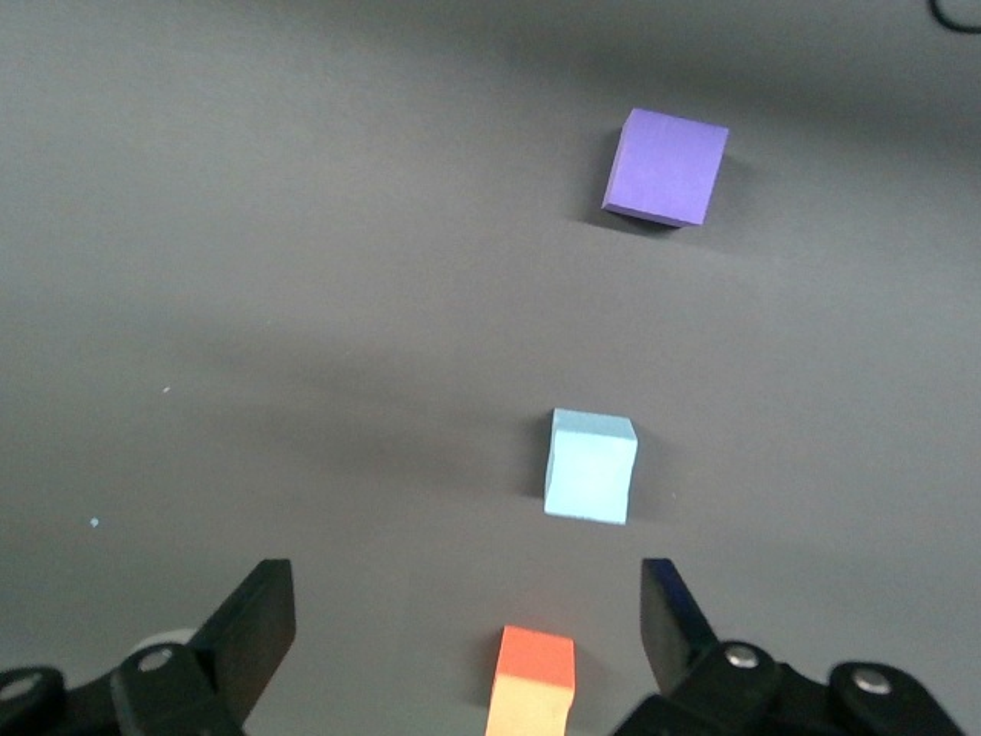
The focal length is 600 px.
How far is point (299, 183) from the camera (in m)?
0.453
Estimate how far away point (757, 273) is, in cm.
43.3
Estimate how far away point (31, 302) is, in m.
0.496
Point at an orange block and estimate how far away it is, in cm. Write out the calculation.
Location: (534, 680)
Opposite edges: (493, 679), (573, 694)
Span in the image = sqrt((573 - 493)^2 + (694 - 679)^2) = 81 px
Real span ≈ 6.2 cm
Distance from the camera = focal length * real span / span in the image = 600 * 6.2 / 81 = 45.9 cm
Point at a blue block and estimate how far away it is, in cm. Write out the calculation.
Location: (590, 468)
Opposite edges: (548, 461), (631, 472)
Span in the image = sqrt((631 - 548)^2 + (472 - 461)^2) = 84 px
Real span ≈ 5.7 cm
Distance from the camera = focal length * real span / span in the image = 600 * 5.7 / 84 = 40.7 cm
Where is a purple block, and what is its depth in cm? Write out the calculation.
Location: (664, 166)
Opposite edges: (652, 220), (677, 116)
Span in the image = sqrt((677 - 652)^2 + (220 - 116)^2) = 107 px
Real span ≈ 6.5 cm
Distance from the camera = focal length * real span / span in the image = 600 * 6.5 / 107 = 36.4 cm
